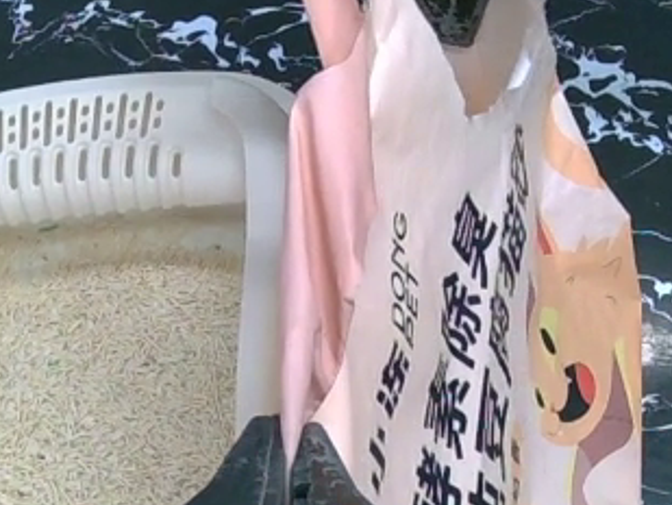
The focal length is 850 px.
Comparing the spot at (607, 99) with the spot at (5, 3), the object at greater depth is the spot at (5, 3).
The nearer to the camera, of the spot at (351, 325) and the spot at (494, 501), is the spot at (351, 325).
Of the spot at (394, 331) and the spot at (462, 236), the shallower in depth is the spot at (394, 331).
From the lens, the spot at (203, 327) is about 446 millimetres away.
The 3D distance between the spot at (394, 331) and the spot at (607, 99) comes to 366 millimetres.
